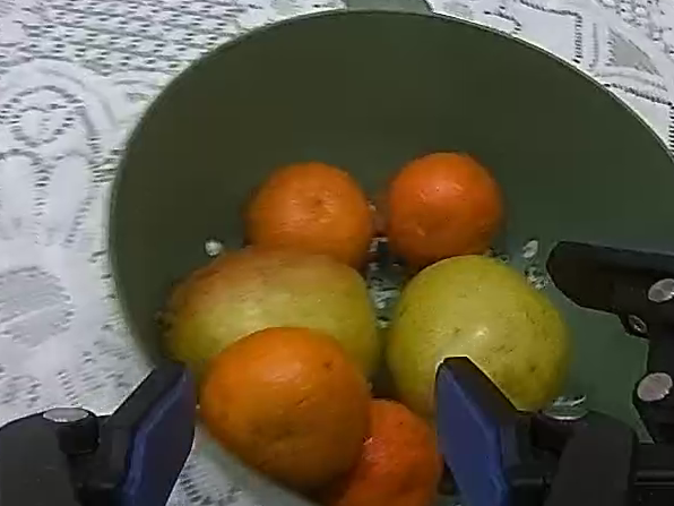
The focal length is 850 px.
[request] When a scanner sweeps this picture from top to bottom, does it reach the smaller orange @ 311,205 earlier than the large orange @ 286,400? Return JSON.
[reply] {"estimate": "yes"}
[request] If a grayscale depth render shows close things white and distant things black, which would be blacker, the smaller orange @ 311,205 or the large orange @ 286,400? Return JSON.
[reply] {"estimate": "the smaller orange"}
